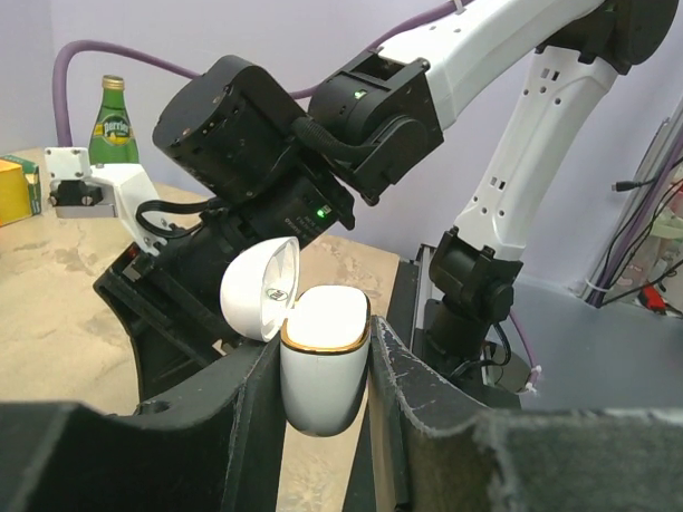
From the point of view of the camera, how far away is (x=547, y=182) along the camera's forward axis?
40.9 cm

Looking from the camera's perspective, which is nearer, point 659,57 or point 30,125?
point 659,57

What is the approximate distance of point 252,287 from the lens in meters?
0.11

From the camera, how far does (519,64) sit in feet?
2.07

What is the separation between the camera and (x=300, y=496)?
12.99 inches

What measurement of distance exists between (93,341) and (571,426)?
472mm

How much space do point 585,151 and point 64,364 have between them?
72.8cm

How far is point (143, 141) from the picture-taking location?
0.82 m

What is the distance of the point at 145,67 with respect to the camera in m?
0.76

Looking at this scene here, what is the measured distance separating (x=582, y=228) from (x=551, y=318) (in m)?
0.17

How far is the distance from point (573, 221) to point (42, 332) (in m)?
0.74

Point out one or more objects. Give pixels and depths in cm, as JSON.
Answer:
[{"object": "charging case", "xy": [324, 331], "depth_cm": 11.0}]

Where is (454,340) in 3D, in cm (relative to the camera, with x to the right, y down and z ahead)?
(12.8, 9.6, 48.8)

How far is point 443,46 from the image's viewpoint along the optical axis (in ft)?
0.90

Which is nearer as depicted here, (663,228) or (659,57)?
(659,57)

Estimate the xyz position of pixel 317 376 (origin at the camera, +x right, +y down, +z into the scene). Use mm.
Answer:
(-6, 29, 104)

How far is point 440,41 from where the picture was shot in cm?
27.7

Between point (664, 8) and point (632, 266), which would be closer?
point (664, 8)
